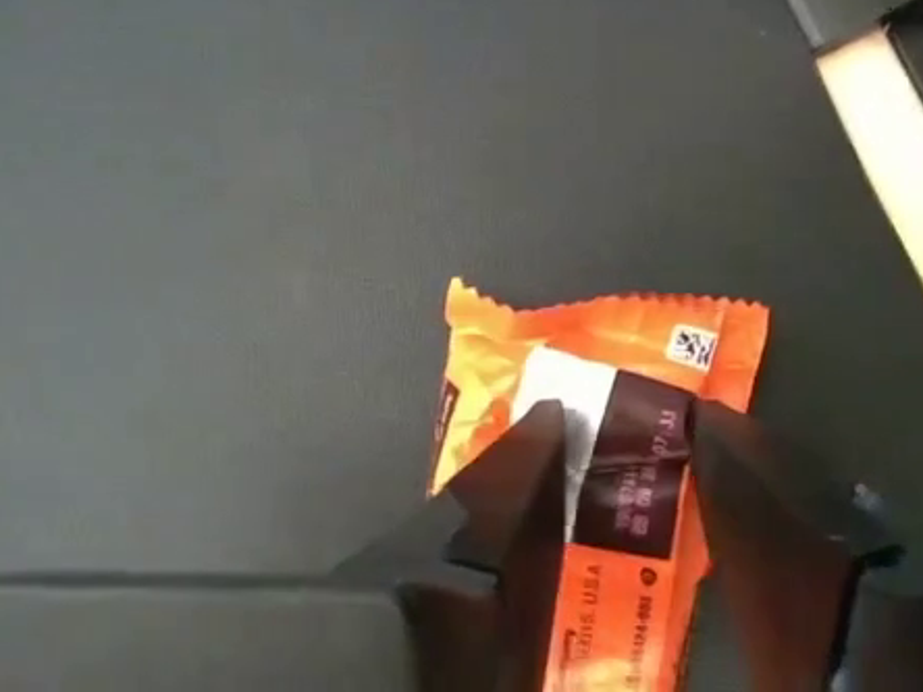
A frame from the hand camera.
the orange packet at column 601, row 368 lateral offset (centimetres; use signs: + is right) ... -0.4
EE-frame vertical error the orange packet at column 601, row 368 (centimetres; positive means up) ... 1.4
